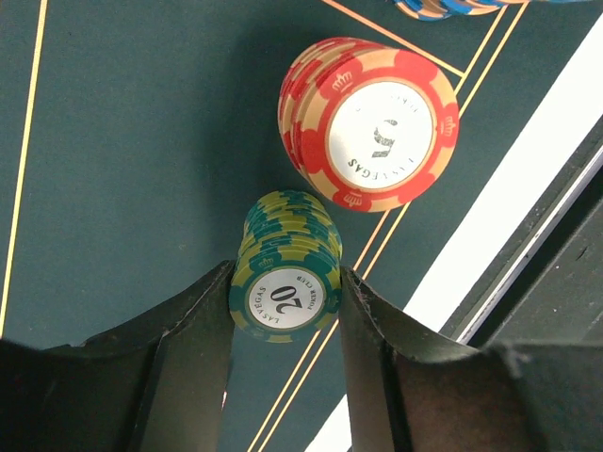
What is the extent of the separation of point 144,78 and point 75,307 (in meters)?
0.113

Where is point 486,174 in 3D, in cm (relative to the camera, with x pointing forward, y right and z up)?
(17.5, 8.9, 2.6)

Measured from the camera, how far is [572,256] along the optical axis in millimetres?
212

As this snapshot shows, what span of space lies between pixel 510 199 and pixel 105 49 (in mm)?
189

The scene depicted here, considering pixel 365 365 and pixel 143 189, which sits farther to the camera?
pixel 143 189

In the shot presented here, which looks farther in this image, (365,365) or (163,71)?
(163,71)

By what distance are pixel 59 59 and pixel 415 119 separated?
12.3 centimetres

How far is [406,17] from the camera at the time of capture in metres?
0.138

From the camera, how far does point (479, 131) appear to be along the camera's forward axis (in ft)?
0.540

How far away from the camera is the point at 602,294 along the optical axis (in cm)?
22.8

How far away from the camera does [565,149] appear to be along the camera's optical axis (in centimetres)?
17.7

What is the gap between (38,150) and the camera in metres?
0.141

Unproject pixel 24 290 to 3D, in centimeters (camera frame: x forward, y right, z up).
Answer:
(16.7, -12.5, -2.8)

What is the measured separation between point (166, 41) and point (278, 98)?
4.4 centimetres

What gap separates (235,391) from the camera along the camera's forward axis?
218 millimetres

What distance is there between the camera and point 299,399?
0.231 metres

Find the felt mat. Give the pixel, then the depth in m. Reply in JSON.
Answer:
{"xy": [123, 142], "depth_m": 0.144}

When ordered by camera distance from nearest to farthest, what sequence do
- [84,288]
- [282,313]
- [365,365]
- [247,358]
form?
[365,365]
[282,313]
[84,288]
[247,358]
